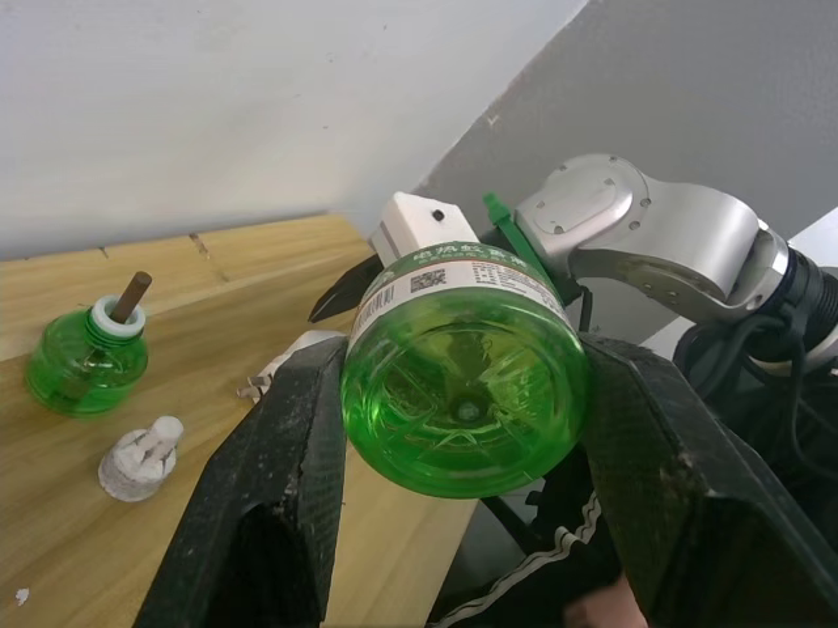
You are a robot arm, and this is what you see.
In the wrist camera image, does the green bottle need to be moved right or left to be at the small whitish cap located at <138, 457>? left
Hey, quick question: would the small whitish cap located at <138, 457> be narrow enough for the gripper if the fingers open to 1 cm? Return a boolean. False
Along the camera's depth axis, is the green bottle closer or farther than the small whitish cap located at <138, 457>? closer
